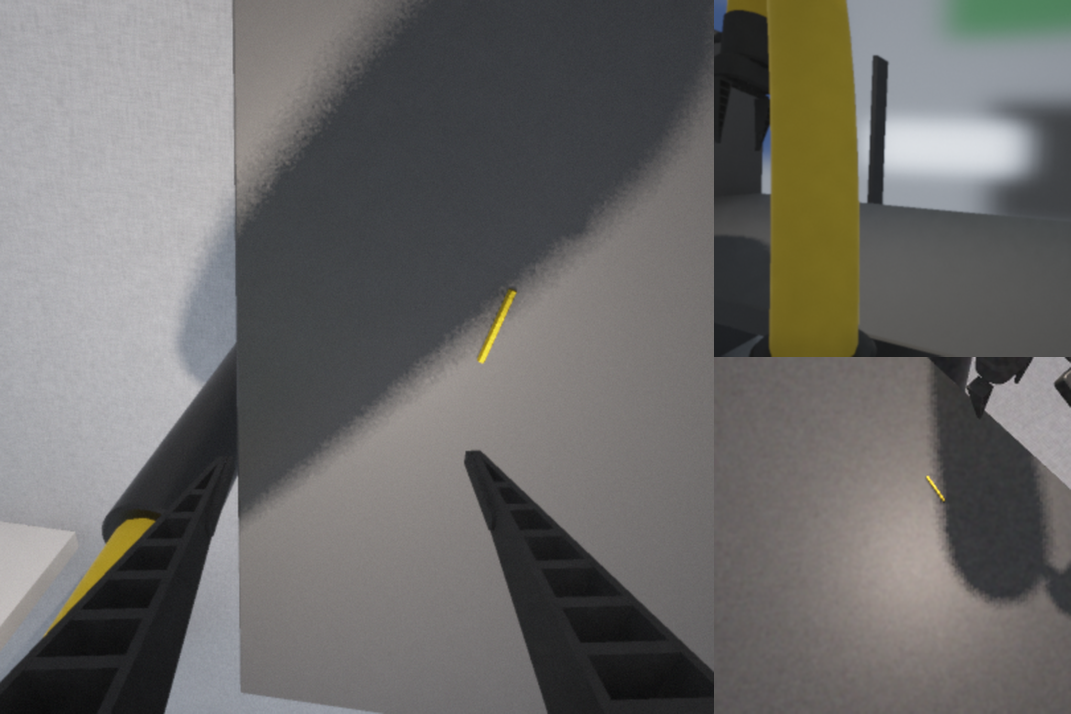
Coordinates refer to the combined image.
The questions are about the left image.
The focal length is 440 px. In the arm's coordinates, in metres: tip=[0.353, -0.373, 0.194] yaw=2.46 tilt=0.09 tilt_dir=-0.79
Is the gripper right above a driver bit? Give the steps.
Driver bit: at (496, 325)
Spot straight below the gripper: (369, 296)
Offset right in the picture ≈ 0.083 m
Offset up in the picture ≈ -0.018 m
Picture right, in the arm's axes = (cos(yaw), sin(yaw)) = (cos(2.46), sin(2.46)) = (-0.777, 0.630)
Picture up, in the arm's axes = (-sin(yaw), cos(yaw)) = (-0.630, -0.777)
Move = offset right * picture right + offset up * picture up = 0.083 * (-0.777, 0.630) + (-0.018) * (-0.630, -0.777) = (-0.053, 0.066) m
New position = tip + move = (0.353, -0.373) + (-0.053, 0.066) = (0.300, -0.307) m
Distance to move = sqrt((-0.053)^2 + 0.066^2) = 0.085 m
Lined up (within 0.02 m)? 0.085 >= 0.02, so no
